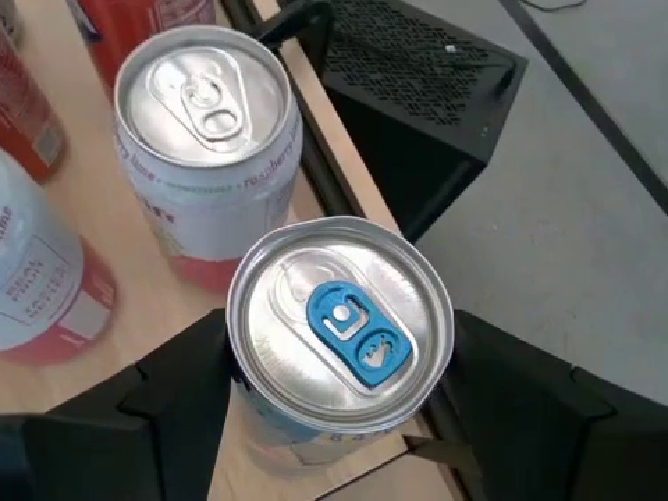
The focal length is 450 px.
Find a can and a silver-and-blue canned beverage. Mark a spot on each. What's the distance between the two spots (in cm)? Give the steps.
Can: pixel (206, 109), depth ≈ 14.1 cm
Silver-and-blue canned beverage: pixel (340, 311), depth ≈ 9.8 cm
Gap in the image plane ≈ 6.9 cm
Depth gap = 14.1 − 9.8 = 4.3 cm
Distance = √(gap in the image plane² + depth gap²) = √(6.9² + 4.3²) = 8.1 cm
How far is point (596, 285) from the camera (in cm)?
128.7
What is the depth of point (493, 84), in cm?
74.1
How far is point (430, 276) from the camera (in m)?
0.103
